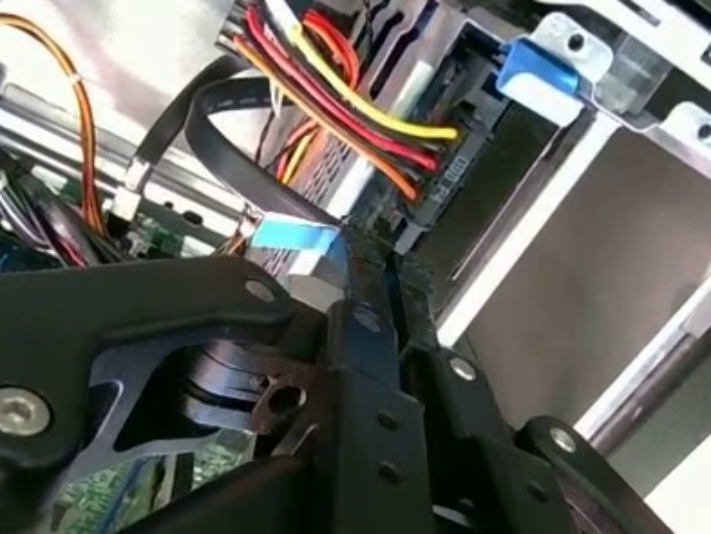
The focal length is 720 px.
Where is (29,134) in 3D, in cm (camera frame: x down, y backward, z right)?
(-5.4, -29.0, -13.3)

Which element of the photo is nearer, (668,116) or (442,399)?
(442,399)

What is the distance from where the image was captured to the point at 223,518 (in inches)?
2.92

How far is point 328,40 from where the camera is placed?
197 millimetres

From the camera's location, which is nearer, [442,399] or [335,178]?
[442,399]

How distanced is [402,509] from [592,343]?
0.16 meters

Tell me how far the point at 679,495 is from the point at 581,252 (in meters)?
0.26

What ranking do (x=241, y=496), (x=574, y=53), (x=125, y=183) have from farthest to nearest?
(x=125, y=183)
(x=574, y=53)
(x=241, y=496)

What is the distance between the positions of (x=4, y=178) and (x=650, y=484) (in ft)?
0.68

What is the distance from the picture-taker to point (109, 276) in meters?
0.10

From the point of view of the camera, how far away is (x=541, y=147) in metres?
0.16

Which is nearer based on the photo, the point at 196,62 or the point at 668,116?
the point at 668,116

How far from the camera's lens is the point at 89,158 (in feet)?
0.87

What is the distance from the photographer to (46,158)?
0.29m

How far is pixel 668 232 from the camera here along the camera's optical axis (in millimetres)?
211

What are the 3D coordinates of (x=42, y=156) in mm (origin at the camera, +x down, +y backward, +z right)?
(-45, -293, -129)

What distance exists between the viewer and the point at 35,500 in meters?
0.07

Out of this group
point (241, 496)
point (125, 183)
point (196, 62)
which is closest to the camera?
point (241, 496)

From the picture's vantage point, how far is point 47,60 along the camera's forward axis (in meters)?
0.28

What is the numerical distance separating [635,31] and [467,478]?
8.9cm

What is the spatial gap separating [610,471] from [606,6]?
81mm

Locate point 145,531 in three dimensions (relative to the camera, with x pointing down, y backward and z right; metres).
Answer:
(0.026, -0.069, -0.021)

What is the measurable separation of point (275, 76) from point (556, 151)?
0.06 metres
